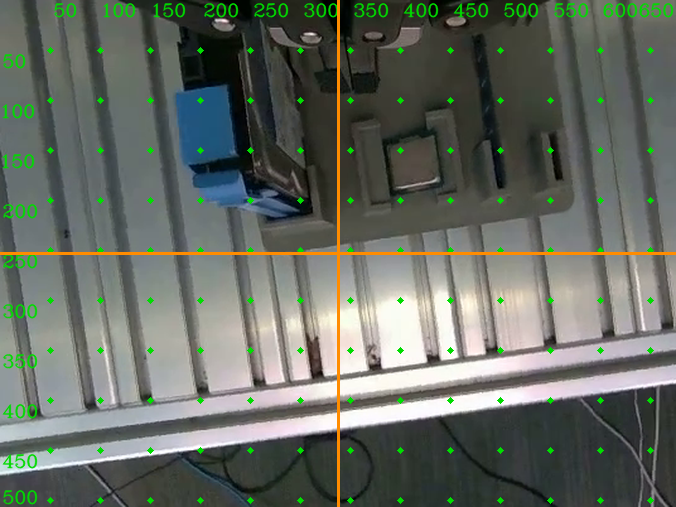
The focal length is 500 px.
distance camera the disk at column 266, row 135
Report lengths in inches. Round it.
8 inches
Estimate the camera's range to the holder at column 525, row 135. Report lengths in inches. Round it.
13 inches
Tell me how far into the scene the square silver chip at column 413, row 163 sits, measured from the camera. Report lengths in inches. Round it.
13 inches
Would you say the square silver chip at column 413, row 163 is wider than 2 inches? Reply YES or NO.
NO
